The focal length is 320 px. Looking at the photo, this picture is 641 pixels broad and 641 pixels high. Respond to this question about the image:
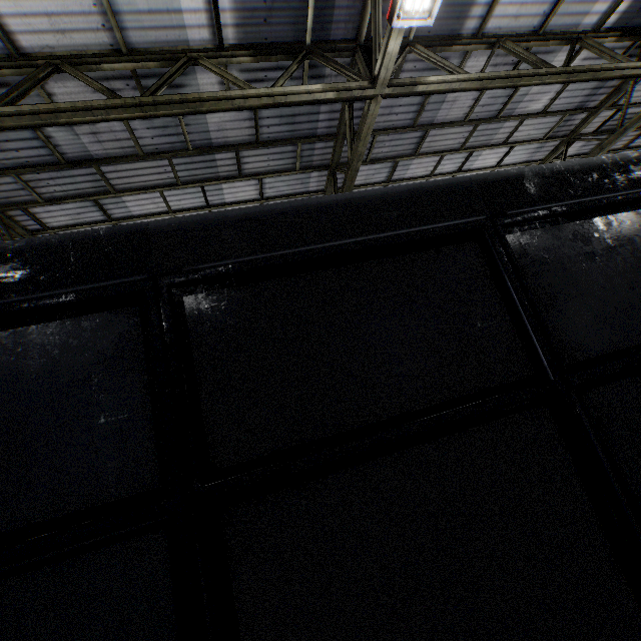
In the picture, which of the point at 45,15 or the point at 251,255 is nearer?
the point at 251,255

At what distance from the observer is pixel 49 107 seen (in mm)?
4391

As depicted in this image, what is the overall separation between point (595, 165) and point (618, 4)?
735 centimetres

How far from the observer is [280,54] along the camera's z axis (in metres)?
5.33

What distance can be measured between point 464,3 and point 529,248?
6.14 metres

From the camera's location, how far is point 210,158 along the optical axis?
23.4 ft

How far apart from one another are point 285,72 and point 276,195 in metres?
3.85

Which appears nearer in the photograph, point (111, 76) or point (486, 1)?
point (111, 76)

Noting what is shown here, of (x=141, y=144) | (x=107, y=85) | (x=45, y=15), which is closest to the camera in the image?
(x=45, y=15)

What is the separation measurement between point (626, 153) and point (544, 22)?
624 cm

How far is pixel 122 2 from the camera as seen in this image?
4.34 meters

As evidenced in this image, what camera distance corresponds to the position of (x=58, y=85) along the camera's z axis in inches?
199

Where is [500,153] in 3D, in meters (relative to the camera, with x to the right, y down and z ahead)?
(5.50, -5.10, 9.80)

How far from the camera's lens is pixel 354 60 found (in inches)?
230

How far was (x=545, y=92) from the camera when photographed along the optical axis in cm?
793

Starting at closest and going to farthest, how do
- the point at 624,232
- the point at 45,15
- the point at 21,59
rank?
the point at 624,232, the point at 45,15, the point at 21,59

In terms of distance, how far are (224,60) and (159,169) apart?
2.87 m

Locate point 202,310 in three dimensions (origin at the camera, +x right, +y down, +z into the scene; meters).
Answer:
(-0.61, -0.05, 1.67)

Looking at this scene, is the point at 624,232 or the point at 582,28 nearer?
the point at 624,232

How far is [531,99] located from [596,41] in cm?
157

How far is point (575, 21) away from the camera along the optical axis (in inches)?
250

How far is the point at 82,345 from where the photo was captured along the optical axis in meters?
1.55

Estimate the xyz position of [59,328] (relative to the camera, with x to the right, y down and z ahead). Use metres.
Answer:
(-1.27, 0.04, 1.56)
